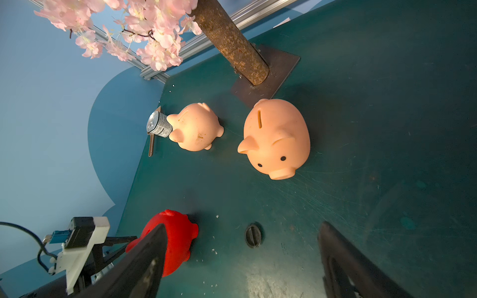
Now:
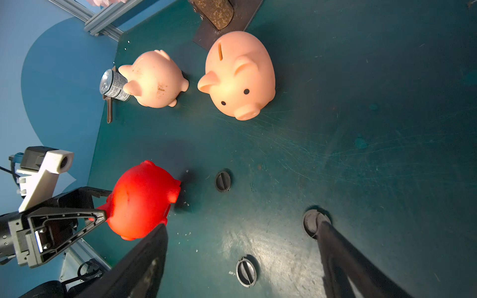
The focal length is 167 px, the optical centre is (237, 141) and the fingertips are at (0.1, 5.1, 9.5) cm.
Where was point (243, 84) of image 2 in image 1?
[280, 152]
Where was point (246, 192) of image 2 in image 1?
[277, 253]
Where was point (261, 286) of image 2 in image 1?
out of view
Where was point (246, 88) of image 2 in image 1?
[282, 156]
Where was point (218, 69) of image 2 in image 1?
[257, 136]
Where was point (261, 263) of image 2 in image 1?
out of view
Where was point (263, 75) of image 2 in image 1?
[299, 143]
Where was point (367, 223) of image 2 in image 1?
out of view
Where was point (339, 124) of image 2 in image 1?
[381, 197]
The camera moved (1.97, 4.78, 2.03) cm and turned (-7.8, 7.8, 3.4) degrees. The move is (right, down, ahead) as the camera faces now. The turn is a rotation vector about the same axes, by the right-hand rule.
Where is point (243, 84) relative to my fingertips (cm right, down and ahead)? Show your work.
In image 1: (280, 152)
Lens distortion: small, but non-square pixels can throw off triangulation
Depth by eye ≈ 21.3 cm
Right of the camera ≈ 0.7 cm
Down from the camera ≈ -6.8 cm
From the fingertips = (right, down, depth) - fingertips = (0.7, -6.8, 21.3) - (0.1, 5.1, 9.5) = (0.6, -11.9, 11.8) cm
Between the fingers? no
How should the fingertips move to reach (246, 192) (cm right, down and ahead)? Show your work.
In image 1: (277, 253)
Lens distortion: small, but non-square pixels can throw off triangulation
Depth by eye ≈ 28.1 cm
Right of the camera ≈ 1.4 cm
Down from the camera ≈ 8.1 cm
From the fingertips = (right, down, depth) - fingertips = (1.4, 8.1, 28.1) - (0.1, 5.1, 9.5) = (1.3, 3.0, 18.6) cm
Between the fingers? no
